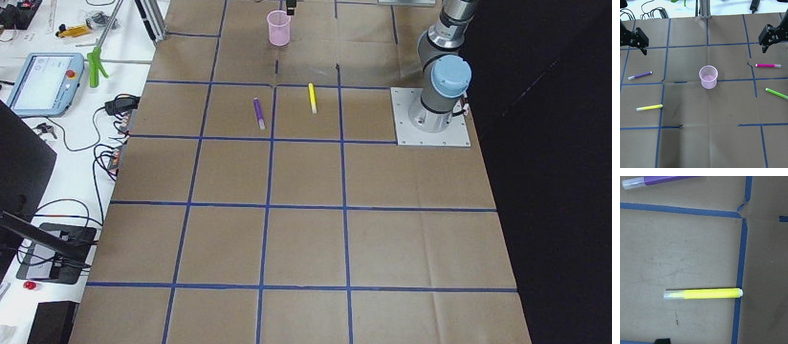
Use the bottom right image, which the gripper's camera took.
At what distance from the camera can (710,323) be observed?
1.688 ft

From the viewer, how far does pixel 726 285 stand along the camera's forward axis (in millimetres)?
498

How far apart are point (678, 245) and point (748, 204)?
0.14 metres

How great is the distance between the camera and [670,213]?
0.48m

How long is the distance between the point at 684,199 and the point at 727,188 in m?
0.07

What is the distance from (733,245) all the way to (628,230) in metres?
0.18

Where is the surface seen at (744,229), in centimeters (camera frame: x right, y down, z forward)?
(6.7, -5.0, 47.6)

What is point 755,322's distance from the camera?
1.661 ft

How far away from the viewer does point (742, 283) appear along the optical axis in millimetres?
495

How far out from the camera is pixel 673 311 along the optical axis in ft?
1.70

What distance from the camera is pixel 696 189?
1.547 ft

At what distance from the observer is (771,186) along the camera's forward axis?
1.499ft

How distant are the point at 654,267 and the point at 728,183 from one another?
190 mm

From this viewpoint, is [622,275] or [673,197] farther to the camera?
[622,275]

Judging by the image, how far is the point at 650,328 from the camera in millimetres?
527

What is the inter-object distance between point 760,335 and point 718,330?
0.245 ft

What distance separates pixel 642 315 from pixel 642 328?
24mm

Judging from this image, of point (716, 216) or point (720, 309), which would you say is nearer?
point (716, 216)

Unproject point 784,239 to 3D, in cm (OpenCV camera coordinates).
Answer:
(13.5, -3.5, 47.2)

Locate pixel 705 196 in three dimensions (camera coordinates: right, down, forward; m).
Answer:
(0.002, -0.105, 0.472)
